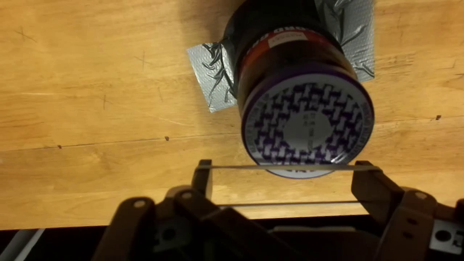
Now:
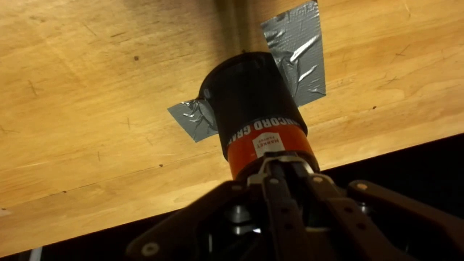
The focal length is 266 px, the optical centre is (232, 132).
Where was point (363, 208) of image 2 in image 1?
on the gripper
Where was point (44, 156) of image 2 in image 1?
[51, 85]
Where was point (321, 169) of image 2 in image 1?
hidden
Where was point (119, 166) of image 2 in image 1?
[122, 124]
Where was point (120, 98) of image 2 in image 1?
[141, 19]
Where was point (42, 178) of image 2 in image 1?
[43, 117]
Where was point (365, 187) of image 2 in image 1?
on the gripper
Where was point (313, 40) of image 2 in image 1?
out of view
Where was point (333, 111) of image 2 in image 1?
[382, 109]
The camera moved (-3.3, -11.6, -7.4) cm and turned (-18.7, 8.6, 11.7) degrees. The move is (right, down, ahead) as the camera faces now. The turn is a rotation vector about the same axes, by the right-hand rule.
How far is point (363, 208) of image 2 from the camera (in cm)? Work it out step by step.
Match in image 1: it moves with the camera, so can't triangulate
Depth ~ 11.3 cm
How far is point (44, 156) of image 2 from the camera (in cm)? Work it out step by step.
Match in image 1: (51, 85)
Lens distortion: small
Without the rotation = (51, 85) rotated by (18.7, -8.6, -11.7) degrees = (-56, 28)
Disparity in y = 28 - 156 = -128 px
Pixels from centre = 28 - 132 = -104 px
Depth = (focal length * move down - pixels from centre * move ahead) / disparity = (266 * (-11.6) - (-104) * (-7.4)) / (-128) = (-3085.6 - 769.6) / (-128) = -3855.2 / (-128) = 30.1 cm
